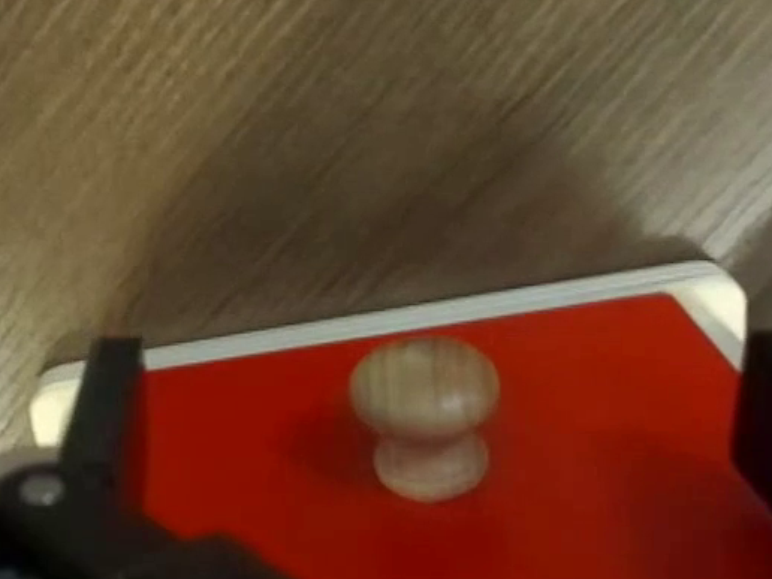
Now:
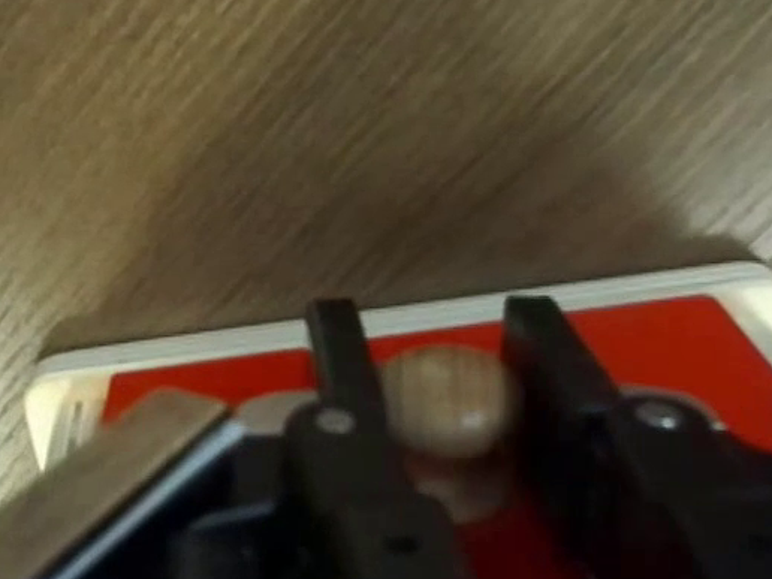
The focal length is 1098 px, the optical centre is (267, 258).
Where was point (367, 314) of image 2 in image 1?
[350, 320]
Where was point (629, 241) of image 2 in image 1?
[590, 245]
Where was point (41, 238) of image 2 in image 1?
[43, 257]
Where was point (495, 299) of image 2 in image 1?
[470, 302]
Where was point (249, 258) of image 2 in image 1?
[238, 270]
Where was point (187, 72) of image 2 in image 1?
[177, 99]
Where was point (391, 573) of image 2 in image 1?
on the gripper
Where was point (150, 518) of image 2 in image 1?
on the gripper
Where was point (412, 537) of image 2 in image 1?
on the gripper
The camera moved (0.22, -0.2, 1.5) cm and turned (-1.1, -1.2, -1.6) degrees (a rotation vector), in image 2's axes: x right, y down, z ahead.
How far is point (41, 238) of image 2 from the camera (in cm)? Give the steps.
Match in image 1: (43, 257)
Lens distortion: small
Without the rotation = (43, 257) rotated by (1.1, 1.2, 1.6) degrees = (67, 230)
Parallax in x = 67 - 41 = 26 px
Pixels from centre = 67 - 267 = -200 px
Depth = (focal length × move right - pixels from centre × move ahead) / parallax = (1098 × 0.22 - (-200) × 1.5) / 26 = (241.56 - (-300)) / 26 = 541.56 / 26 = 20.8 cm
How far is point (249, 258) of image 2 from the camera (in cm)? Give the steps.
Match in image 1: (238, 270)
Lens distortion: small
Without the rotation = (238, 270) rotated by (1.1, 1.2, 1.6) degrees = (261, 248)
Parallax in x = 261 - 249 = 12 px
Pixels from centre = 261 - 267 = -6 px
Depth = (focal length × move right - pixels from centre × move ahead) / parallax = (1098 × 0.22 - (-6) × 1.5) / 12 = (241.56 - (-9)) / 12 = 250.56 / 12 = 20.9 cm
